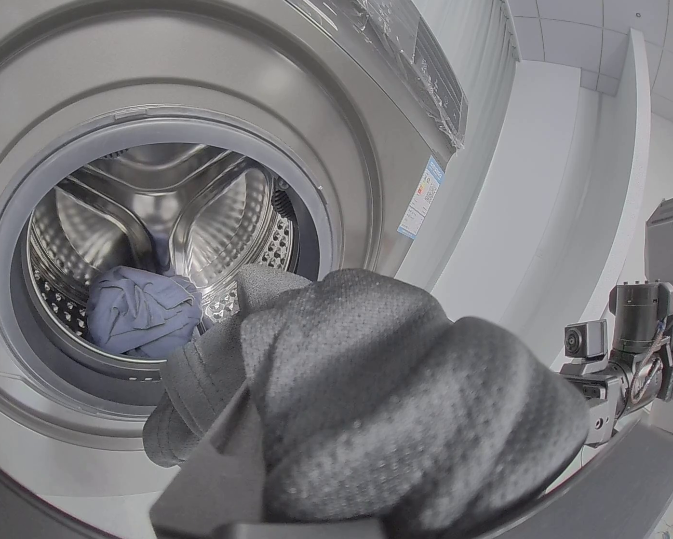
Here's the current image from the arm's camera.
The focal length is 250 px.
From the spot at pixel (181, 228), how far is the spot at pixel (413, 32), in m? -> around 0.454 m
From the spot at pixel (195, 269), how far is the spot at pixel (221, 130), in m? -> around 0.421 m
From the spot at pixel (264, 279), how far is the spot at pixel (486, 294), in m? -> around 2.245 m
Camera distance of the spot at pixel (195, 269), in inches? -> around 18.9 in
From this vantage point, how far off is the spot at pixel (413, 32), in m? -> around 0.188 m
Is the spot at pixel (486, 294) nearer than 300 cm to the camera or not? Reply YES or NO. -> YES
